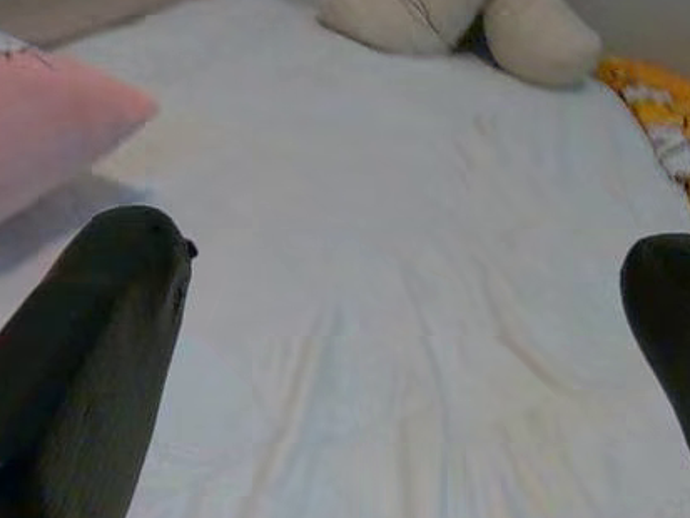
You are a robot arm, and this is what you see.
- Which sits in front relative to the camera, the point at (218, 40) or the point at (258, 470)?
- The point at (258, 470)
- Depth of the point at (141, 214) from the viewer, in cm?
- Approximately 9.7 cm
- I'm trying to figure out if the point at (542, 229) or the point at (40, 296) is closer to the camera. Which?
- The point at (40, 296)
- what depth is the point at (532, 29) at
In cm, please.
- Approximately 102.9 cm
- Where along the depth axis is the point at (573, 139), counting from the camera, in cm?
- Approximately 88.7 cm
- What distance is there between the point at (141, 214) and the point at (258, 470), in cm?
- Approximately 29.6 cm
- What's the distance between the point at (218, 40) and the point at (542, 229), in cm?
- Approximately 52.8 cm
